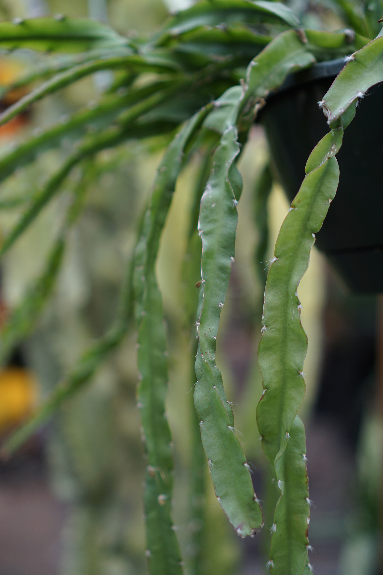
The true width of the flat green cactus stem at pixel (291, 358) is 1.0 in.
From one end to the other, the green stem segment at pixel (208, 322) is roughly 9.4 in.
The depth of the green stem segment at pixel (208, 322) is 15.2 in.
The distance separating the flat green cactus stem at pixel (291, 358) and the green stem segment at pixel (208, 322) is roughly 2.1 in.
